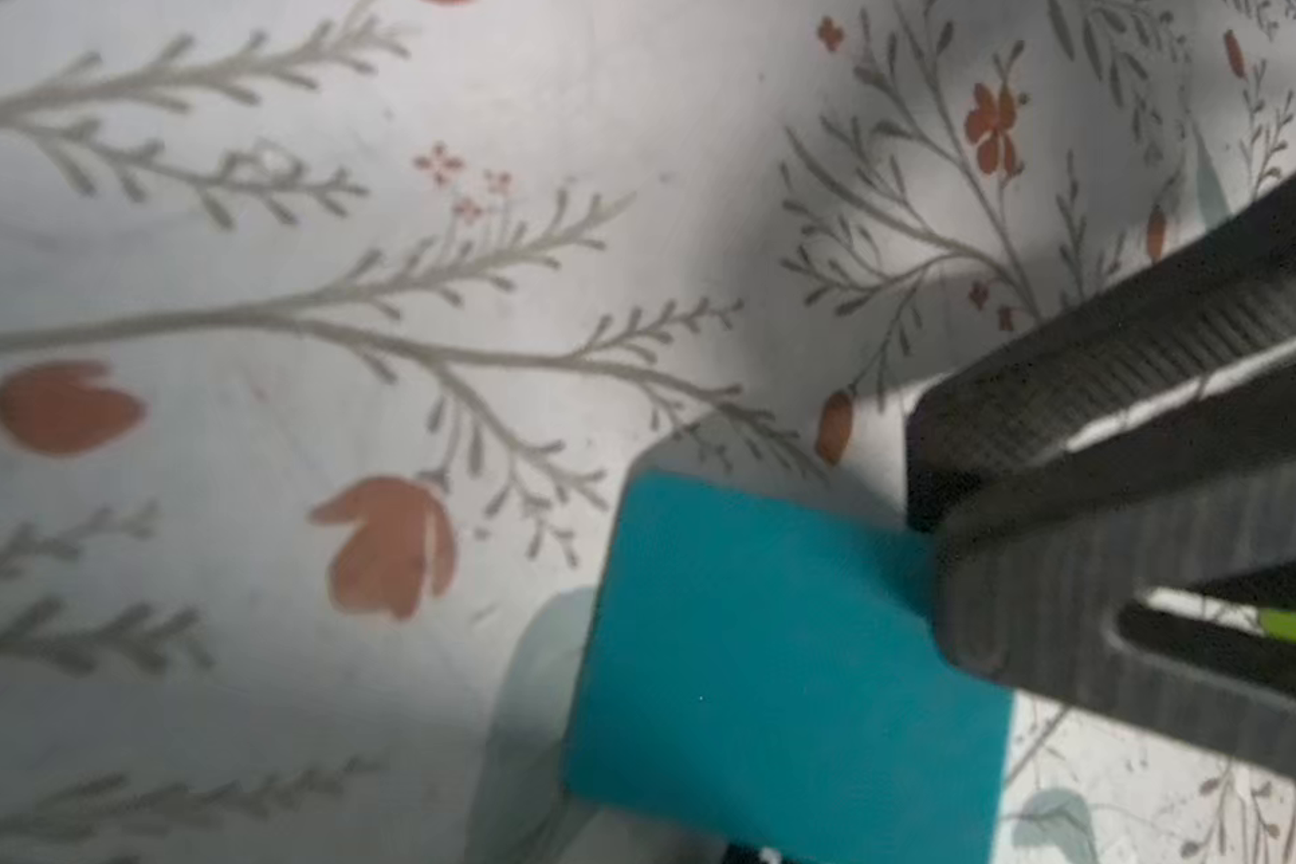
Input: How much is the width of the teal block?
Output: It's about 1.6 inches across.
